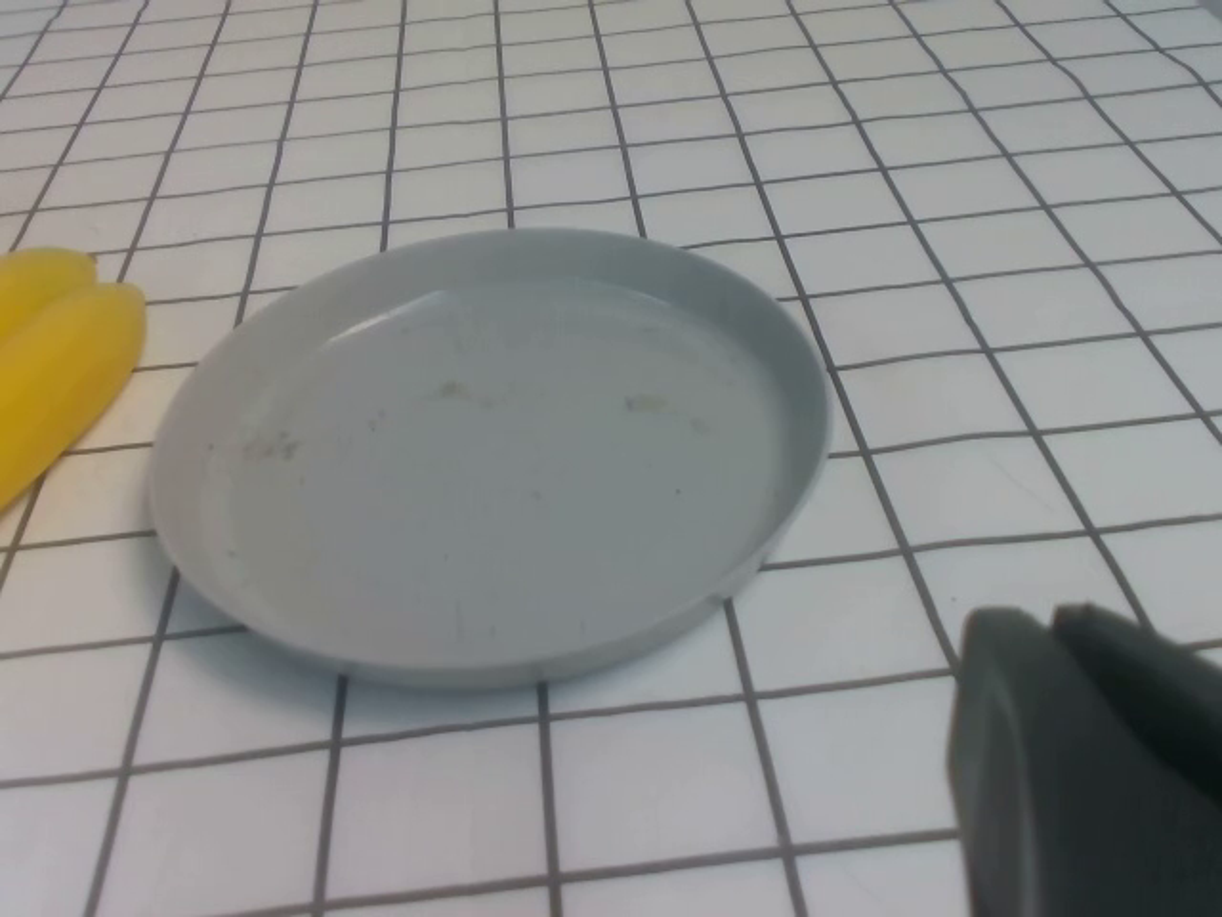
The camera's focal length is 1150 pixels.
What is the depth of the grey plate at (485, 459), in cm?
31.5
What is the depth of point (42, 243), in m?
0.459
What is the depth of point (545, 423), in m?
0.350
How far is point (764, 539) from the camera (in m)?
0.299
